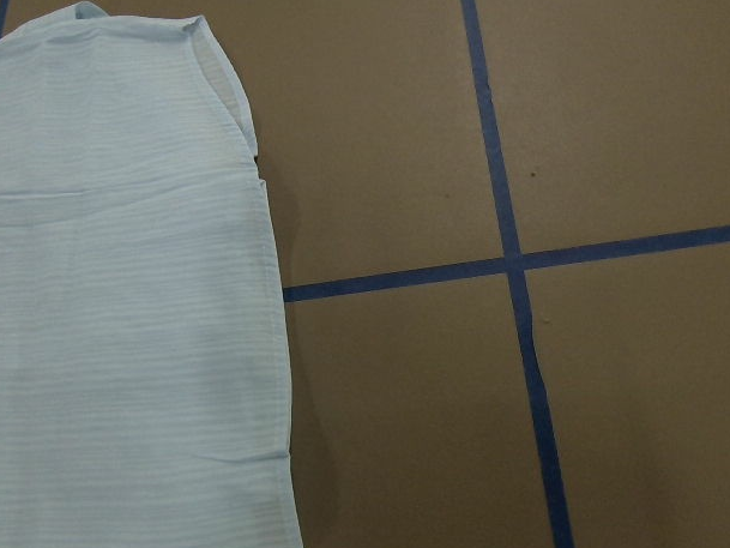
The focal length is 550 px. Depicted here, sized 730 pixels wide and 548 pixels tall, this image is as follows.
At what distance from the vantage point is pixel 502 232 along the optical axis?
339 millimetres

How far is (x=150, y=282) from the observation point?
36.7 cm

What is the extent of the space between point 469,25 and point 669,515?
0.331 m

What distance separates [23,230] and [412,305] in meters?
0.286

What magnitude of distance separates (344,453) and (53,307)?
220mm

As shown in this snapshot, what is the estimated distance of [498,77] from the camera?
1.236 ft

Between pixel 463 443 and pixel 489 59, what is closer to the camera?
pixel 463 443

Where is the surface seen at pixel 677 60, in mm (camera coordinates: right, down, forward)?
(203, -138, 356)

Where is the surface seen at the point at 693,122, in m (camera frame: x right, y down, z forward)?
(0.203, -0.093, 0.339)

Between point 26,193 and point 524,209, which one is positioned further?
point 26,193

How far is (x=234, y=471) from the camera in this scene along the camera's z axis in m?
0.315

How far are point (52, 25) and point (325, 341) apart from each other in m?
0.363

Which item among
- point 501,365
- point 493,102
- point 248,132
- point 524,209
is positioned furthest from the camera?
point 248,132

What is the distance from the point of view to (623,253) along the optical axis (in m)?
0.320

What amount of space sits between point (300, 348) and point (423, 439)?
0.091 meters

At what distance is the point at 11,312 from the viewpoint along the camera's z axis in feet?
1.233

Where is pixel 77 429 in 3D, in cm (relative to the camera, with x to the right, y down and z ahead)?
(-17.7, 9.6, 34.2)

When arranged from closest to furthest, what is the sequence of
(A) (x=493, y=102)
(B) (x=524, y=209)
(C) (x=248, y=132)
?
(B) (x=524, y=209) < (A) (x=493, y=102) < (C) (x=248, y=132)

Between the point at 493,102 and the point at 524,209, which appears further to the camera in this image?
the point at 493,102

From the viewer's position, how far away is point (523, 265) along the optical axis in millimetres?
329

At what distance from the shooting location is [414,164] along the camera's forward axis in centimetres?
36.6

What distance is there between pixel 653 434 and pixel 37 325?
379 mm

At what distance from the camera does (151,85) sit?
16.94 inches
